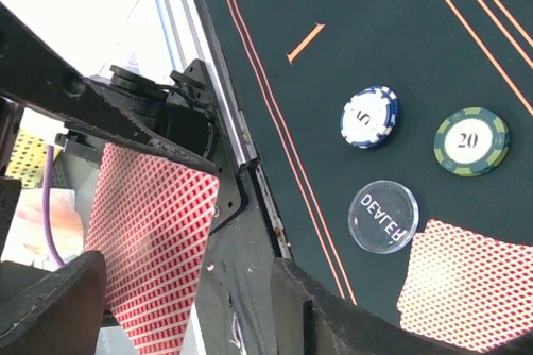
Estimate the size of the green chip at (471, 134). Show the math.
Physical size ≈ 4.1 cm
Edge pixels: (471, 107), (471, 175)
Size in pixels = 175 − 107 = 68 px
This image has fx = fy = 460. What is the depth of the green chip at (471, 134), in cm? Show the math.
Depth = focal length × physical size ÷ size in pixels = 460 × 4.1 ÷ 68 = 27.7 cm
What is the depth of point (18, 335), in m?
0.081
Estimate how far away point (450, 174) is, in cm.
28.1
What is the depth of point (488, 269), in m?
0.256
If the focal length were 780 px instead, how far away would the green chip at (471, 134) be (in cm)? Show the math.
Depth = focal length × physical size ÷ size in pixels = 780 × 4.1 ÷ 68 = 47.0 cm
